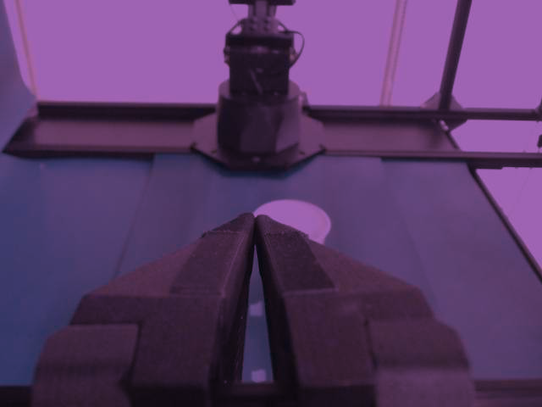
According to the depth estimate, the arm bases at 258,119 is 73 centimetres from the camera.
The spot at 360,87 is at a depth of 111 centimetres.
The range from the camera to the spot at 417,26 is 104 centimetres.
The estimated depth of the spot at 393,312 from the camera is 9 centimetres.
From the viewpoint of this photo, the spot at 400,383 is 7 centimetres away.
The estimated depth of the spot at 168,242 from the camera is 58 centimetres.
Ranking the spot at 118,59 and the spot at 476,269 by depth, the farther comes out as the spot at 118,59.
